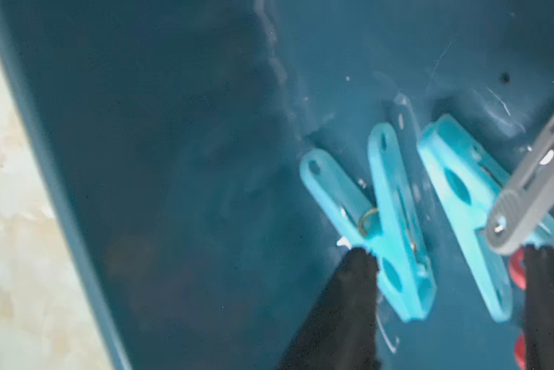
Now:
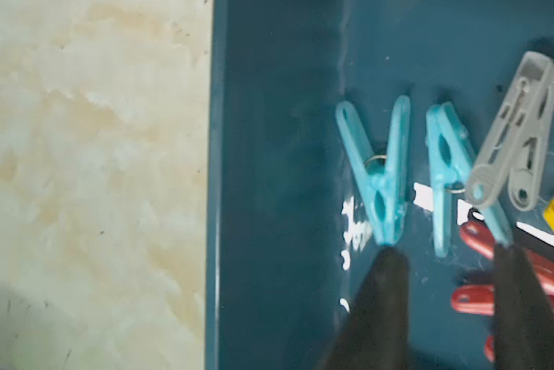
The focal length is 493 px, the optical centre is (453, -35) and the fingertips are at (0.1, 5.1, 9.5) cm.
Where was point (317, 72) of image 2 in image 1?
[266, 125]
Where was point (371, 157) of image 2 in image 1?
[366, 214]
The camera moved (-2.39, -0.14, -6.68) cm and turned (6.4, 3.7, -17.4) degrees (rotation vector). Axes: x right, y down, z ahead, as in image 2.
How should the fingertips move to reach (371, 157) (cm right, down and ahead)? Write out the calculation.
Match in image 1: (366, 214)
Lens distortion: small
Without the rotation = (366, 214) rotated by (-6.4, -3.7, 17.4) degrees = (241, 246)
Shift in x = 241 - 371 = -130 px
Pixels from centre = 241 - 453 = -212 px
Depth = (focal length * move right - pixels from centre * move ahead) / shift = (493 * (-2.39) - (-212) * (-6.68)) / (-130) = (-1178.27 - 1416.16) / (-130) = -2594.43 / (-130) = 20.0 cm
Right of the camera ≈ -3.3 cm
Down from the camera ≈ 7.3 cm
From the fingertips = (right, down, depth) - fingertips = (-3.3, 7.3, 20.0) - (0.1, 5.1, 9.5) = (-3.4, 2.2, 10.5) cm
Between the fingers? no
